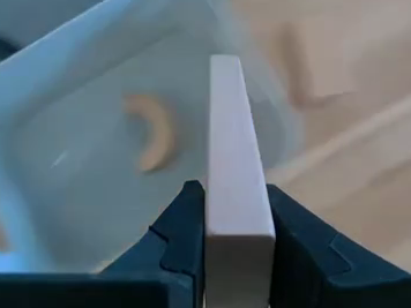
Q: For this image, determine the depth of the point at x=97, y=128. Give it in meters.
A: 0.294 meters
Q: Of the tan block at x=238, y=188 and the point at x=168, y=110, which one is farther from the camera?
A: the point at x=168, y=110
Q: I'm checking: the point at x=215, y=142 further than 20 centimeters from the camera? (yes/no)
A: no
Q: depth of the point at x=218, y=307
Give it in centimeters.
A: 8.5 centimeters
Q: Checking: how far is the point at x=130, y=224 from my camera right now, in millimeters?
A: 288 millimeters
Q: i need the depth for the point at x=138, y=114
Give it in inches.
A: 10.6 inches
